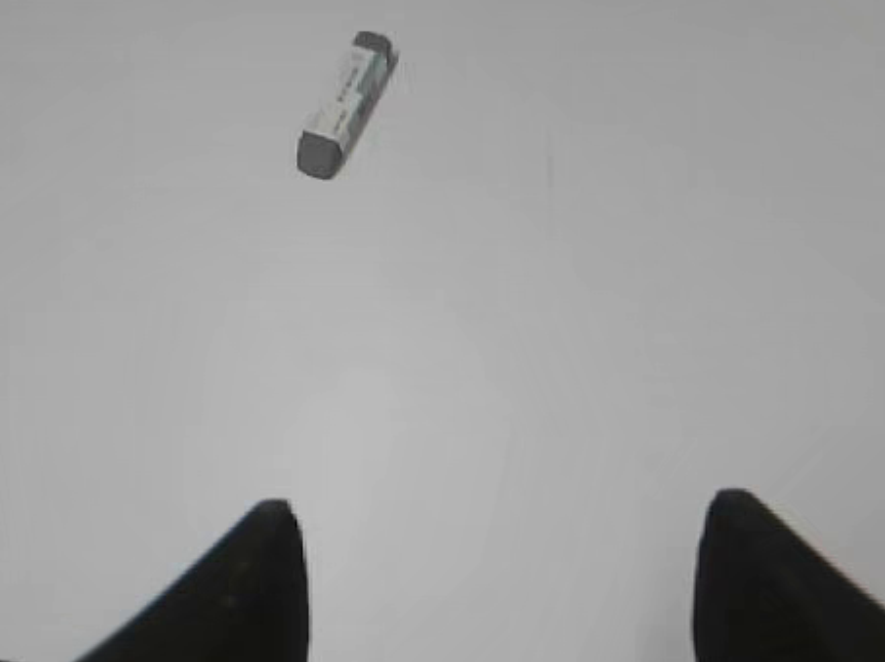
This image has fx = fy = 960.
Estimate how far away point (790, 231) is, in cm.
35.7
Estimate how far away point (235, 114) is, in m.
0.39
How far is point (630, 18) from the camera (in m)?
0.40
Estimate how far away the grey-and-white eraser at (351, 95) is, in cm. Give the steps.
True span ≈ 6.4 cm
Endpoints: (308, 172), (385, 38)
Span in the image = √((385 - 308)² + (172 - 38)²) = 155 px
Depth = focal length · true span / span in the image = 960 · 6.4 / 155 = 39.6 cm
